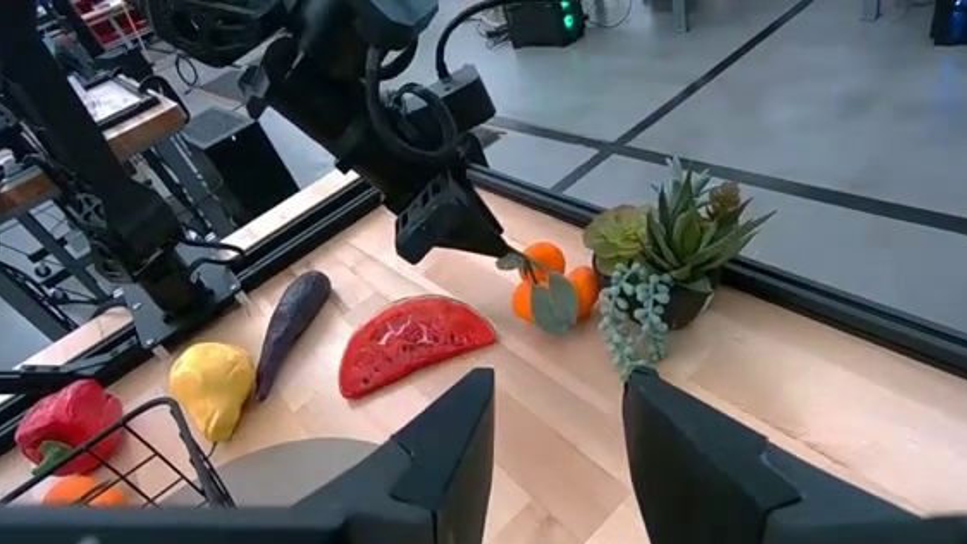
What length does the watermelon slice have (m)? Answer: 0.133m
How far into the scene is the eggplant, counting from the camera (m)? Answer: 0.626m
